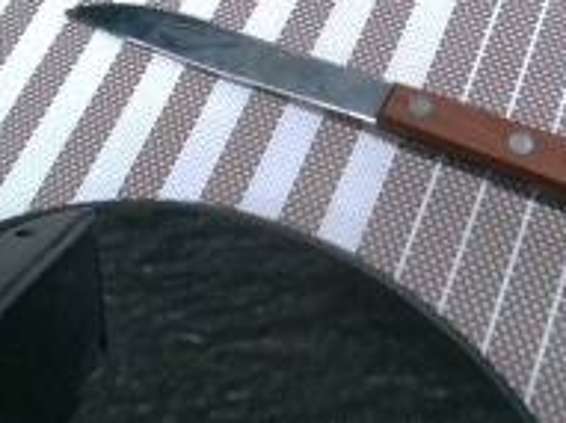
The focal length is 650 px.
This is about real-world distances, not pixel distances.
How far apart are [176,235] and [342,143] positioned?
5.6 cm

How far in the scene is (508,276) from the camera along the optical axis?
16.0 centimetres

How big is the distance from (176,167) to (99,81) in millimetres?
40

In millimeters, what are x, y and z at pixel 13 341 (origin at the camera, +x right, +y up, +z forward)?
(-29, -14, 71)

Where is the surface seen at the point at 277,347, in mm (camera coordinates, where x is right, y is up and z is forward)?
(-1, -30, 144)

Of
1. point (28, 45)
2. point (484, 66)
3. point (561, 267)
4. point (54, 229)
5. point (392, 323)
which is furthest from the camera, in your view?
point (28, 45)

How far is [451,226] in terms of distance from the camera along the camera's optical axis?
16.6cm

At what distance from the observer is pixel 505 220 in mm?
165

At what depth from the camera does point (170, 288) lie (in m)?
0.150

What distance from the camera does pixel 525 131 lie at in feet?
0.529

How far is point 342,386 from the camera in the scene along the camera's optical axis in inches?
5.45

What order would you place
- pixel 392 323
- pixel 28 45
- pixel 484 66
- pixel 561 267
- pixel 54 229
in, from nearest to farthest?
1. pixel 54 229
2. pixel 392 323
3. pixel 561 267
4. pixel 484 66
5. pixel 28 45

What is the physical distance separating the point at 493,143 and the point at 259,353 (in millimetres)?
79

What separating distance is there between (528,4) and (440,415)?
12.4 cm

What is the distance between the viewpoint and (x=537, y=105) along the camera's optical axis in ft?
0.573

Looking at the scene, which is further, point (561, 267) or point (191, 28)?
point (191, 28)

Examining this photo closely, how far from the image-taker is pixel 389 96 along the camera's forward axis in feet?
0.569

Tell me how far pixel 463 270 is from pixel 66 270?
0.352 feet

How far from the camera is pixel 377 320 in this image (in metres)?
0.138

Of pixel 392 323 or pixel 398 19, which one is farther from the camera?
pixel 398 19

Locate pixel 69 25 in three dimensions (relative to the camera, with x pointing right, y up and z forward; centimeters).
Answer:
(-6.8, 6.0, 20.8)

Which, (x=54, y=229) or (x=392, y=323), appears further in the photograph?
(x=392, y=323)
